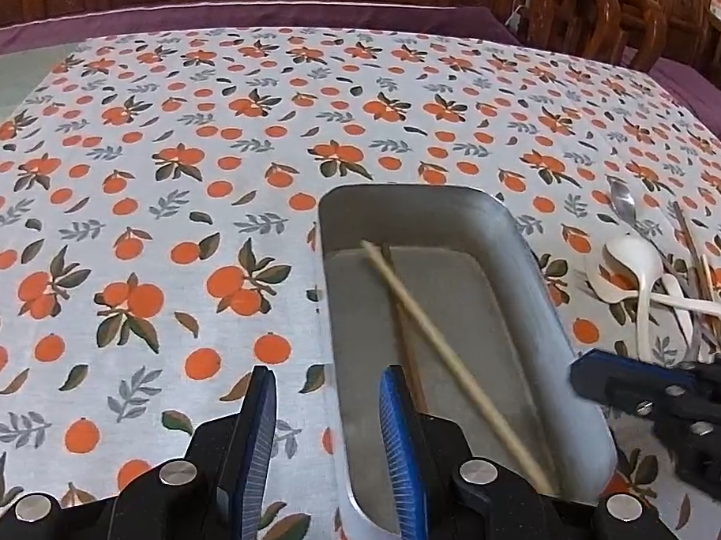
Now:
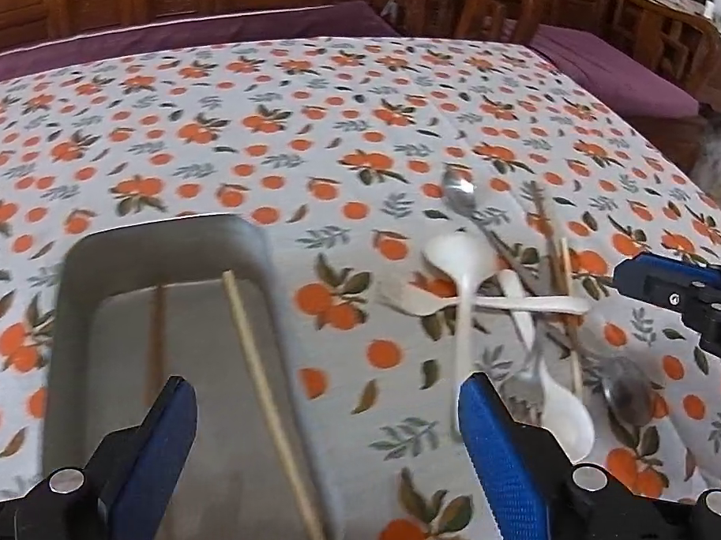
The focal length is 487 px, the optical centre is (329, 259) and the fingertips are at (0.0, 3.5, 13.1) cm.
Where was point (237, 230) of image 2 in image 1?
[475, 204]
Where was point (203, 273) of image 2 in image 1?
[425, 240]
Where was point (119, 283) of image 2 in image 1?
[345, 240]
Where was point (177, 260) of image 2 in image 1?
[405, 224]
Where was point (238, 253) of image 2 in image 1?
[470, 225]
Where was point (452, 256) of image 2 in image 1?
[632, 255]
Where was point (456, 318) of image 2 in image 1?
[636, 308]
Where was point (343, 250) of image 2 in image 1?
[540, 238]
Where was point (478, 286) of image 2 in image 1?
[653, 284]
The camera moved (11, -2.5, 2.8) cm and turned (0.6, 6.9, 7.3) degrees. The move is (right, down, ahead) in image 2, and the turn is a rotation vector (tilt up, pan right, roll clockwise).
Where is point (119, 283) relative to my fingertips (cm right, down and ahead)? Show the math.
Same point in image 1: (345, 240)
Lens distortion: too large to triangulate
Estimated depth: about 29.7 cm
Right of the camera: about -13.7 cm
Down from the camera: about 1.6 cm
From the fingertips = (right, down, depth) - fingertips = (-13.7, 1.6, 29.7) - (0.0, 3.5, 13.1) = (-13.7, -1.9, 16.6) cm
Is that point where the fingertips would close? no
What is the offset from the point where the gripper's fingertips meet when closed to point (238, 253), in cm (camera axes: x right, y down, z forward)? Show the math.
Same point in image 1: (470, 225)
Lens distortion: small
With the camera's turn undone = (470, 225) rotated by (-0.6, -6.9, -7.3) degrees = (403, 217)
Parallax in x = 403 - 238 = 165 px
Pixels from centre = 403 - 329 = 74 px
Depth = (focal length * move right - pixels from centre * move ahead) / parallax = (487 * 11 - 74 * 2.8) / 165 = (5357 - 207.2) / 165 = 5149.8 / 165 = 31.2 cm
Right of the camera = (x - centre x) * depth / focal length = (238 - 329) * 31.2 / 487 = -5.8 cm
Down from the camera = (y - centre y) * depth / focal length = (253 - 259) * 31.2 / 487 = -0.4 cm
From the fingertips = (right, down, depth) - fingertips = (-5.8, -0.4, 31.2) - (0.0, 3.5, 13.1) = (-5.8, -3.9, 18.1) cm
Is that point where the fingertips would close? no
